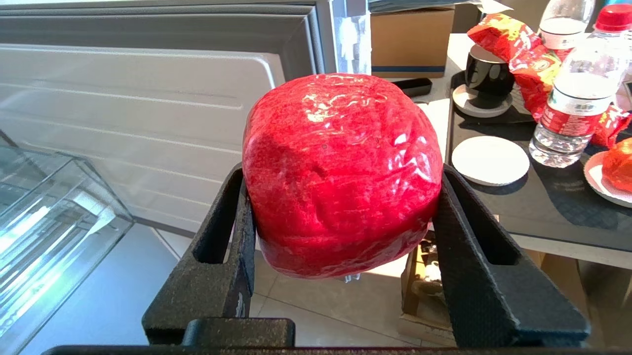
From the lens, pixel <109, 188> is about 49.2 cm away.
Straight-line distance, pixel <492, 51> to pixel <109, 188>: 68.0 cm.
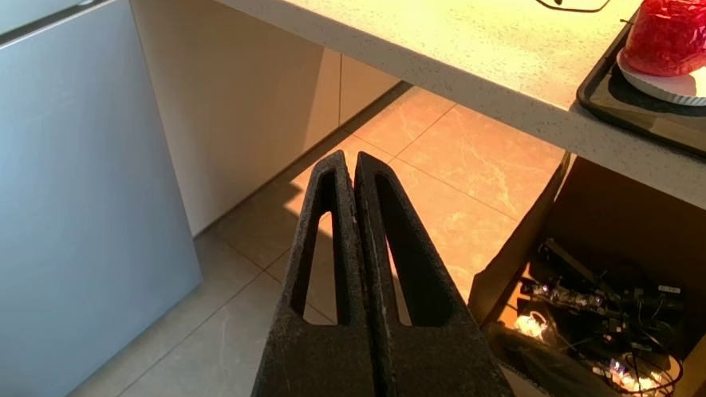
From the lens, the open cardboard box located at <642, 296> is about 116.8 cm away.
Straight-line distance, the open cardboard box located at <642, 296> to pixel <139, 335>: 112.8 cm.
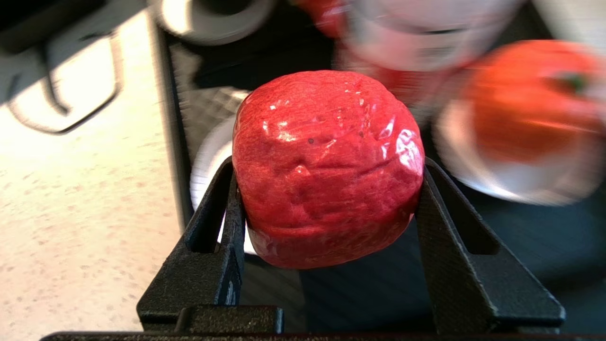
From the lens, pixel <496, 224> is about 21.2 cm away.
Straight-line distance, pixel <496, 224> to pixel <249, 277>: 17.8 cm.
